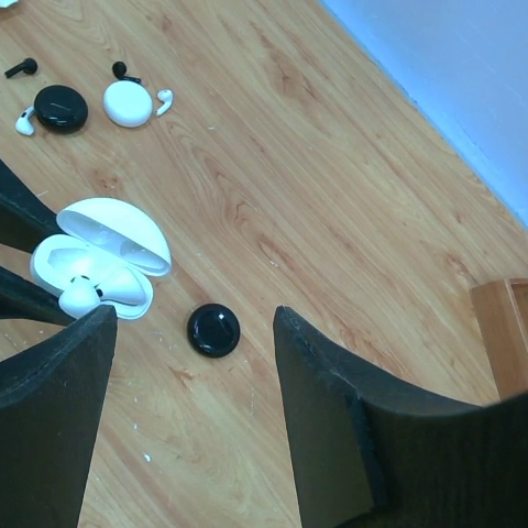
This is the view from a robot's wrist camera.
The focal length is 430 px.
Input: If you cut the photo vertically between the black disc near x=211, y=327 and the small black earbud near x=119, y=66, would the small black earbud near x=119, y=66 be on the left-hand piece?
A: no
B: yes
Output: B: yes
Input: Held up as a printed transparency and seen from its printed side, which side of the black disc would the small black earbud near x=119, y=66 be on, left or right?
A: right
B: left
Output: B: left
Input: After rotating the image 180 degrees, would the black disc be shown lower than the small black earbud near x=119, y=66?
A: yes
B: no
Output: B: no
